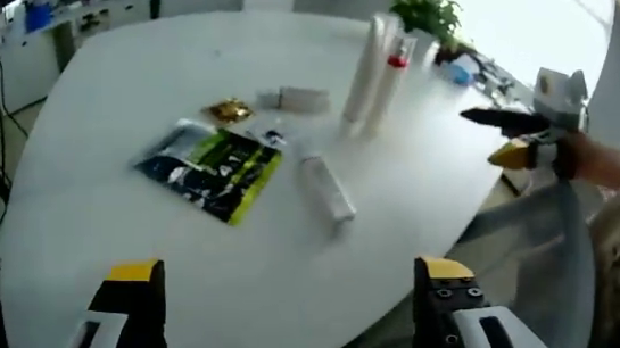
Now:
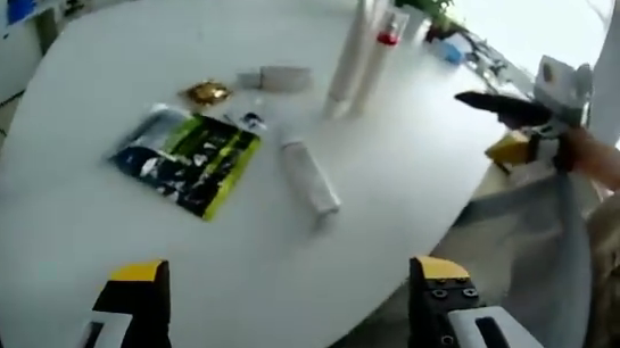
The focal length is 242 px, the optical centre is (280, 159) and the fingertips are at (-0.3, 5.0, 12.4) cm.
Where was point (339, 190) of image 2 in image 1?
[354, 200]
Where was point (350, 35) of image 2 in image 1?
[363, 60]
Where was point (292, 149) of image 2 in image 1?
[311, 163]
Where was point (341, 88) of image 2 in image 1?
[355, 109]
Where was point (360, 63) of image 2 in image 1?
[372, 85]
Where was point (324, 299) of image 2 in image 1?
[340, 301]
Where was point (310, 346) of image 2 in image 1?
[324, 347]
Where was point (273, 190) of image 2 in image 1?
[293, 200]
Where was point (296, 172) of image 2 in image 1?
[314, 183]
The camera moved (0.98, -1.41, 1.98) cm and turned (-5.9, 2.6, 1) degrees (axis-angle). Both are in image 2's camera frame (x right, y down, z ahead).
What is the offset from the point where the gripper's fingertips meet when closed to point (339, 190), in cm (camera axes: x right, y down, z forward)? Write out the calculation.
In image 1: (354, 200)
Lens distortion: too large to triangulate
Depth ≈ 25.3 cm
Right of the camera ≈ 6.3 cm
Down from the camera ≈ 3.4 cm
Offset = (right, down, depth) − fingertips = (6.3, 3.4, 25.3) − (-0.3, 5.0, 12.4) = (6.6, -1.6, 12.9) cm
Between the fingers? no
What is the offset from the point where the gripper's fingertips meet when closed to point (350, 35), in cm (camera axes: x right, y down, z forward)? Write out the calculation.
In image 1: (363, 60)
Lens distortion: too large to triangulate
Depth ≈ 24.0 cm
Right of the camera ≈ 7.9 cm
Down from the camera ≈ -14.0 cm
Offset = (right, down, depth) − fingertips = (7.9, -14.0, 24.0) − (-0.3, 5.0, 12.4) = (8.2, -19.0, 11.6) cm
Between the fingers? no
